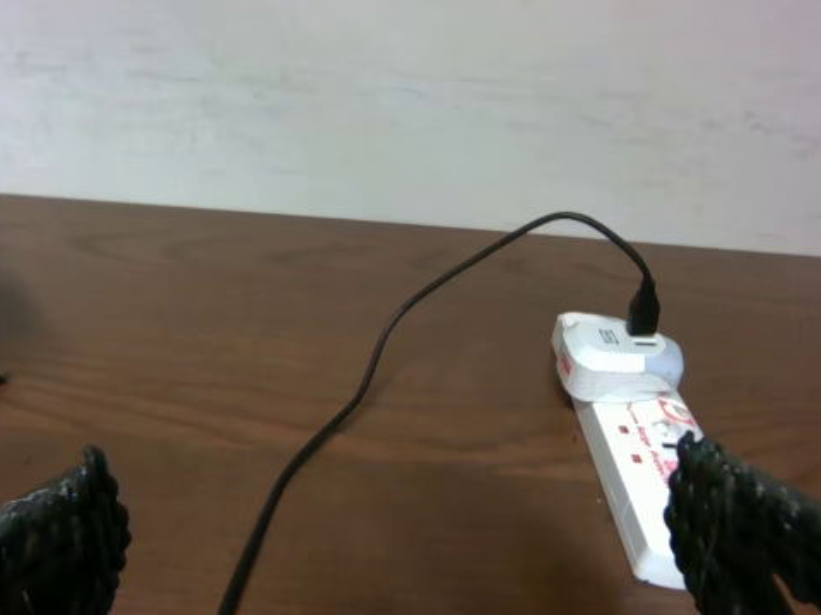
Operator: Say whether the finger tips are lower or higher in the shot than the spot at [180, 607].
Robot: Higher.
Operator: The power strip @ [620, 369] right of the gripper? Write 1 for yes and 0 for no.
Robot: 1
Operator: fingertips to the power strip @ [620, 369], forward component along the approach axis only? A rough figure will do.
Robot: 0.21 metres.
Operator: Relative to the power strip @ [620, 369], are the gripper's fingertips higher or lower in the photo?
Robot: Lower.
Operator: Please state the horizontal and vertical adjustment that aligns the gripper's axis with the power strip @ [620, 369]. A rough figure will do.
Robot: Right: 0.14 metres, down: 0.10 metres.
